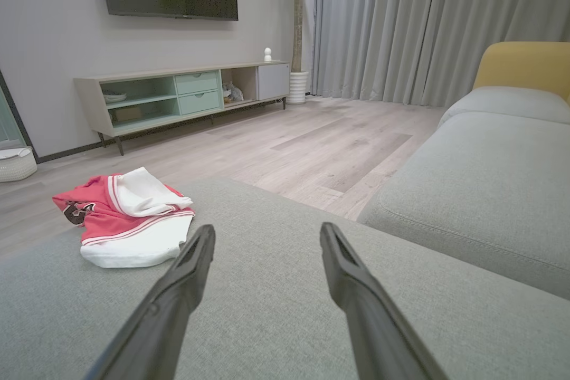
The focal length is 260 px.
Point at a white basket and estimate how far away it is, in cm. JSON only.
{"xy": [5, 164], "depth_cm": 151.0}
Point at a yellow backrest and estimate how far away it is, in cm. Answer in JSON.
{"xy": [532, 64], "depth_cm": 183.9}
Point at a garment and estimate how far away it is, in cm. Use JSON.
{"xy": [129, 221], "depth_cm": 40.8}
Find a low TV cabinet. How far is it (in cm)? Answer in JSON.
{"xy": [183, 97], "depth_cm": 206.4}
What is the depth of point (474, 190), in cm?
51.1
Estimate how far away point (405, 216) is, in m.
0.502
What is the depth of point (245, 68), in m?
2.612
